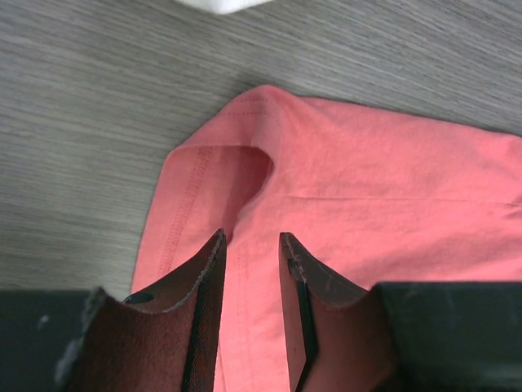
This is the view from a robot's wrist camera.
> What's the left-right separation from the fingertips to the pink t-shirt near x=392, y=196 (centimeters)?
right 8
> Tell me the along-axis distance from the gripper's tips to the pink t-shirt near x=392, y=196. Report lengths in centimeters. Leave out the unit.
4
